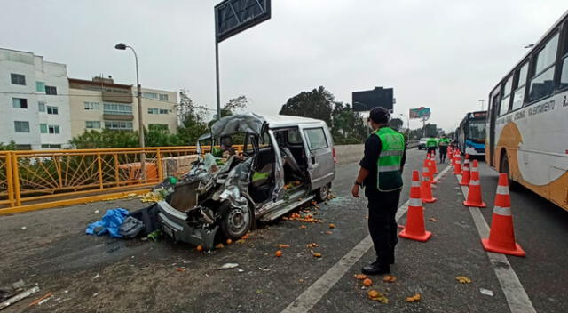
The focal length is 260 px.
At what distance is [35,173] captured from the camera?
6191mm

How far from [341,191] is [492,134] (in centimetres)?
570

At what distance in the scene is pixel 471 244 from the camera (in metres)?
3.53

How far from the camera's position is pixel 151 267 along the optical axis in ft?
10.3

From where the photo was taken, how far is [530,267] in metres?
2.87

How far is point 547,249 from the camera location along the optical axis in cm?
331

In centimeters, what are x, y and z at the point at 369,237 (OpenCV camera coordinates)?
(127, 120, 384)

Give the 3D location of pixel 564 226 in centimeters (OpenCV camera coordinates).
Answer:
(450, 112, 415)

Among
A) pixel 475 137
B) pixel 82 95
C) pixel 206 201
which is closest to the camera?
pixel 206 201

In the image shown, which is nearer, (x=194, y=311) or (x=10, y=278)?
(x=194, y=311)

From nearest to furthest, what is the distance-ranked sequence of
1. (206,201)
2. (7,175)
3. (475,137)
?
(206,201) < (7,175) < (475,137)

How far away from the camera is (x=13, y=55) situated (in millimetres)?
30656

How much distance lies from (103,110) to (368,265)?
151 feet

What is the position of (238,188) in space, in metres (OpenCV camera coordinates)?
(-0.70, 0.50, 3.97)

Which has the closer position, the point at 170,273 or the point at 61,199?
the point at 170,273

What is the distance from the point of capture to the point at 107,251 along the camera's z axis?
368cm

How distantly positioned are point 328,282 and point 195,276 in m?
1.46

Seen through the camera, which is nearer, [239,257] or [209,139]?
[239,257]

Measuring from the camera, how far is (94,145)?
19375 mm

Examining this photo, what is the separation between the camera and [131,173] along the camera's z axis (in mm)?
7863

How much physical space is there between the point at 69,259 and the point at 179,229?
1.48 metres

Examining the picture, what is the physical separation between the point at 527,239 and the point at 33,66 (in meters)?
46.3

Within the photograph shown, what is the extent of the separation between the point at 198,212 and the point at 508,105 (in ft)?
26.0
